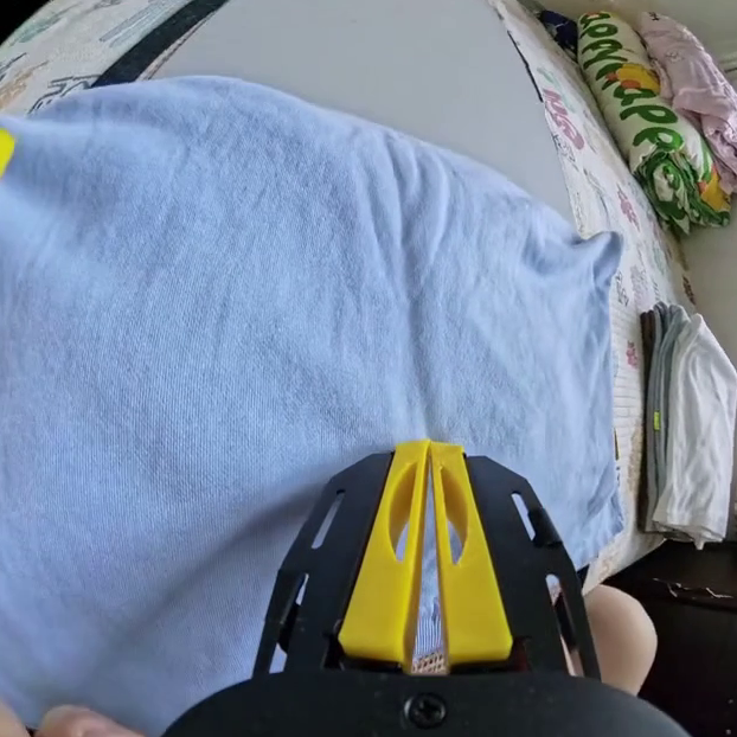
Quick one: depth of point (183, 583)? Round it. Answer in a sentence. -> Point (183, 583) sits about 0.18 metres away.
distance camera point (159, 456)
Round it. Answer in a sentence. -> It's about 0.20 metres away.
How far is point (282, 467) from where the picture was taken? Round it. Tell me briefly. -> 0.23 metres, roughly.
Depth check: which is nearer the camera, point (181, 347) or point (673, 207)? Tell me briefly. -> Point (181, 347).
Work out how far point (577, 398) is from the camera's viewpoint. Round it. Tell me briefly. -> 0.44 metres or so.
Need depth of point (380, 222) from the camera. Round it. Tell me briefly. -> 0.31 metres, roughly.
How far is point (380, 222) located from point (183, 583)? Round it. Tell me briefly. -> roughly 0.33 metres
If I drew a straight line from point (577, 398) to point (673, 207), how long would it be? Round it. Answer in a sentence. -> It's about 2.19 metres.
